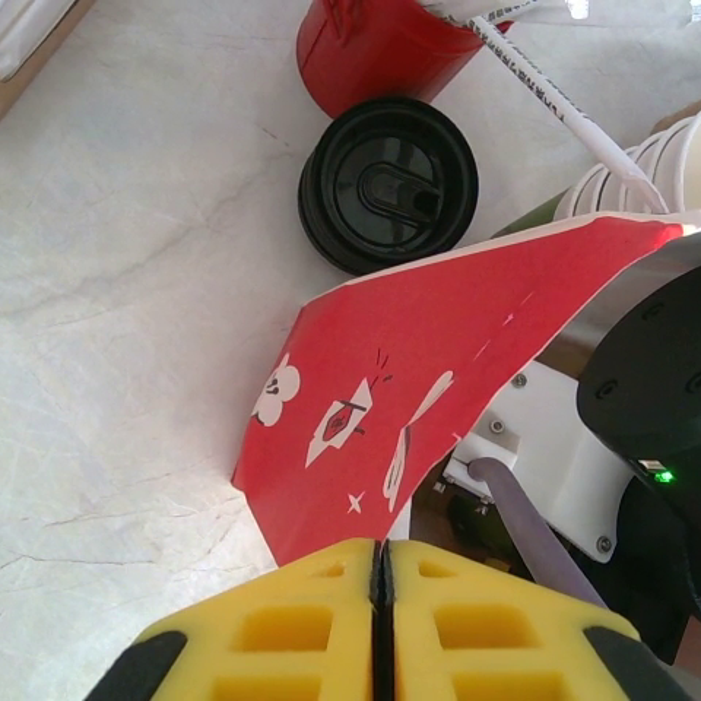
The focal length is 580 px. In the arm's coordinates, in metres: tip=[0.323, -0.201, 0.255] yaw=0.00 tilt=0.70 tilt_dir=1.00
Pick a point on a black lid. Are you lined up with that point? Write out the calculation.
Black lid: at (389, 183)
Where the gripper would land if it went straight down: (196, 467)
Gap right in the picture ≈ 0.091 m
Gap up in the picture ≈ 0.154 m
Picture right, in the arm's axes = (cos(yaw), sin(yaw)) = (cos(0.00), sin(0.00)) = (1.000, 0.000)
Picture up, in the arm's axes = (-sin(yaw), cos(yaw)) = (0.000, 1.000)
Move = gap right × picture right + gap up × picture up = 0.091 × (1.000, 0.000) + 0.154 × (0.000, 1.000) = (0.091, 0.154) m
Target = tip + move = (0.323, -0.201) + (0.091, 0.154) = (0.414, -0.047) m
Distance to move = √(0.091² + 0.154²) = 0.179 m
Lined up (within 0.02 m)? 0.179 ≥ 0.02, so no
